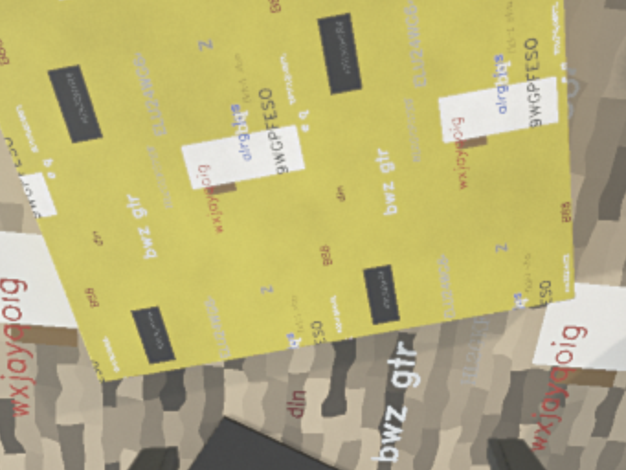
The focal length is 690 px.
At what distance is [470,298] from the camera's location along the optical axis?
0.263m

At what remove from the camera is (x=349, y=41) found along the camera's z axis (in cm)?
23.0

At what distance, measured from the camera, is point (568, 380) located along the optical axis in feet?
0.983

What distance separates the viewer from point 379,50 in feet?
0.757

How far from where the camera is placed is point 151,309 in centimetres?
26.4

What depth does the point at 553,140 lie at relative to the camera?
0.241 meters
